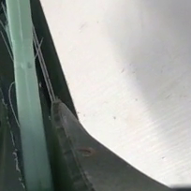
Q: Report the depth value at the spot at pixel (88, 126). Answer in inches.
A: 17in
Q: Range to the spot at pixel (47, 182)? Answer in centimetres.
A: 12cm
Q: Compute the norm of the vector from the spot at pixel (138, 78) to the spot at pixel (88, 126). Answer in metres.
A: 0.07m
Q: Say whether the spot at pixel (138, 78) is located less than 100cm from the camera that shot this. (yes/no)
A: yes
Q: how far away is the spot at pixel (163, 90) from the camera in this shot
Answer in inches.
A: 15in
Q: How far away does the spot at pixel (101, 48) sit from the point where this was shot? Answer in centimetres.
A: 44cm
